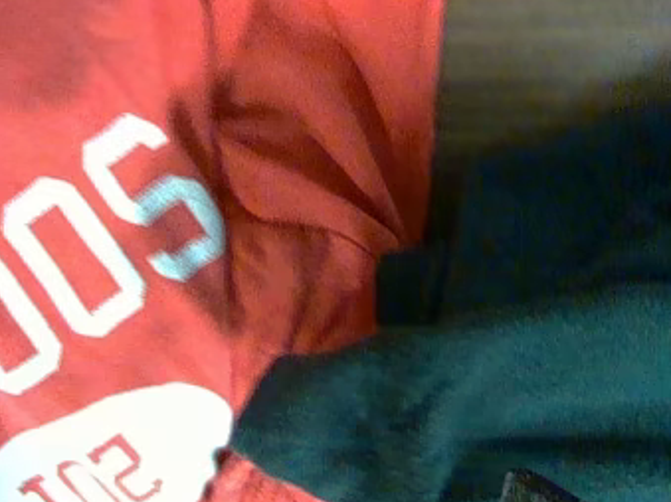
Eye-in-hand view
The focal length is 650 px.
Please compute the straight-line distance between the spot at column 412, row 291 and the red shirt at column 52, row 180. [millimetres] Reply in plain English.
The straight-line distance between the spot at column 412, row 291 and the red shirt at column 52, row 180 is 120 mm.

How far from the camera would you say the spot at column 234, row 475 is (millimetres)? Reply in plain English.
The depth of the spot at column 234, row 475 is 222 mm.

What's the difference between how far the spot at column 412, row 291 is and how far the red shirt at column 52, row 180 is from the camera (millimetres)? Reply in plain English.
The depth offset of the spot at column 412, row 291 relative to the red shirt at column 52, row 180 is 29 mm.

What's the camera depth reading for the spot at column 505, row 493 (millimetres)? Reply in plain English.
From the lens, the spot at column 505, row 493 is about 98 mm away.

